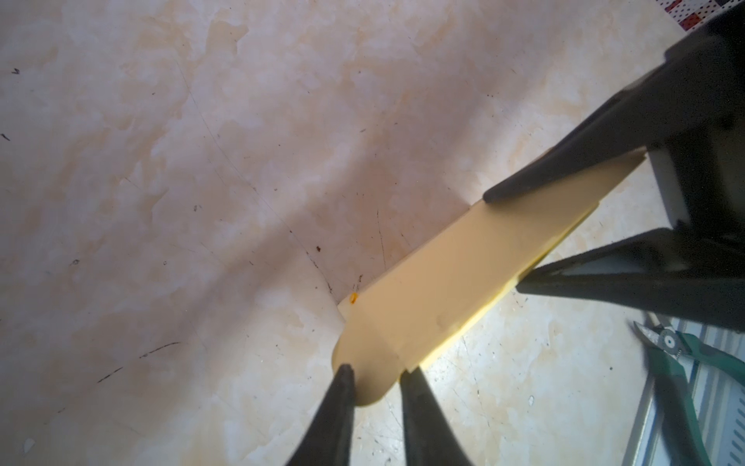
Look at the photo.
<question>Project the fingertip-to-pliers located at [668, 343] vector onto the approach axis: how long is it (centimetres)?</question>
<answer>12.0 cm</answer>
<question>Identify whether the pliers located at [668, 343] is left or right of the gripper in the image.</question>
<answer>right</answer>
